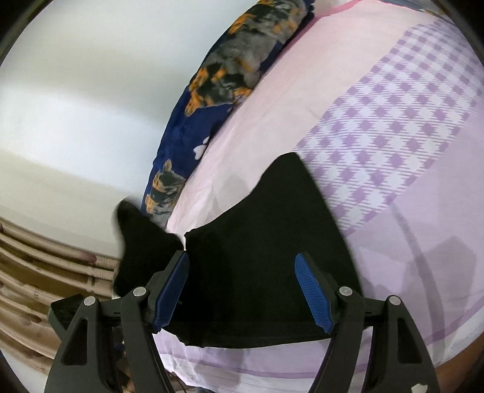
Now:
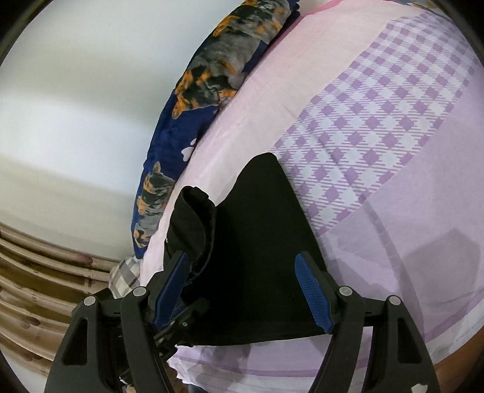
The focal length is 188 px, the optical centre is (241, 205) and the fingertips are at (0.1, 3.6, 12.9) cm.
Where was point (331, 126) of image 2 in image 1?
[356, 128]
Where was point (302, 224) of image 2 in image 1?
[327, 225]
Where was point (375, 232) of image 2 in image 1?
[401, 233]
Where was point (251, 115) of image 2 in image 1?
[269, 115]
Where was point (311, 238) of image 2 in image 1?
[337, 238]
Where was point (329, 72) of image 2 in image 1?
[351, 75]
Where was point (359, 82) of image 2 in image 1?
[381, 86]
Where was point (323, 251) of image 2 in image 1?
[351, 251]
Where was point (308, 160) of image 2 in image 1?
[333, 161]
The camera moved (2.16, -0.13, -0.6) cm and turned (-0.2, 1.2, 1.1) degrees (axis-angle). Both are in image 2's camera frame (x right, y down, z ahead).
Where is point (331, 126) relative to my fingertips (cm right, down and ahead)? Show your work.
In image 1: (356, 128)
Lens distortion: too large to triangulate
Depth by eye: about 16.3 cm
Right of the camera: about 9.2 cm
Down from the camera: about -8.1 cm
Offset = (right, down, depth) - fingertips = (9.2, -8.1, 16.3) - (0.1, 3.6, 12.9) = (9.1, -11.7, 3.4) cm
Between the fingers? no
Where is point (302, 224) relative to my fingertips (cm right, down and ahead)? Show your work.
In image 1: (327, 225)
Lens distortion: too large to triangulate
Depth by eye: about 15.7 cm
Right of the camera: about 5.3 cm
Down from the camera: about 1.6 cm
Offset = (right, down, depth) - fingertips = (5.3, 1.6, 15.7) - (0.1, 3.6, 12.9) = (5.2, -2.0, 2.8) cm
Between the fingers? no
